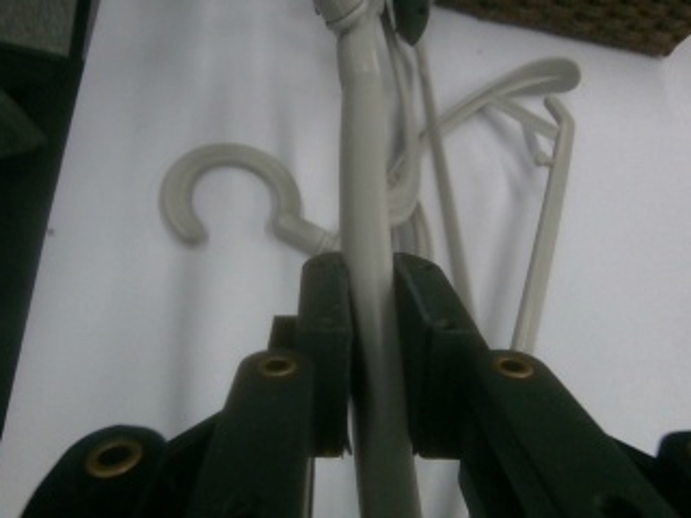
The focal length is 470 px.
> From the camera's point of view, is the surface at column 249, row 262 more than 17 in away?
No
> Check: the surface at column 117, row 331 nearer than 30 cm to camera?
Yes
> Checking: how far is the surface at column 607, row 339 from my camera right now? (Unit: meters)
0.267 m, roughly.
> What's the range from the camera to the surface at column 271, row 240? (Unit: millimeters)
The camera is 224 mm from the surface at column 271, row 240.
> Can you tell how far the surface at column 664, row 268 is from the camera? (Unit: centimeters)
It's about 30.6 cm away.
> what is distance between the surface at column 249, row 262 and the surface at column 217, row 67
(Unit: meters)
About 0.117 m, straight-line.
